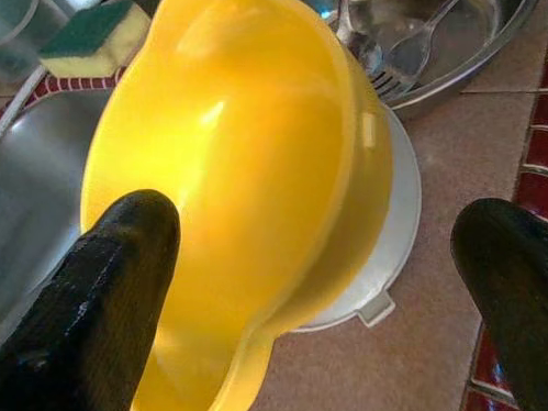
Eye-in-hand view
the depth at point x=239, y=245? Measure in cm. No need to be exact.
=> 16 cm.
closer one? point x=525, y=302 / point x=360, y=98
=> Point x=525, y=302.
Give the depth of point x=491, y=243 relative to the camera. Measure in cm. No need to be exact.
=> 8 cm.
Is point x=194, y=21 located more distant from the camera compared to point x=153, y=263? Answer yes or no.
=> Yes.
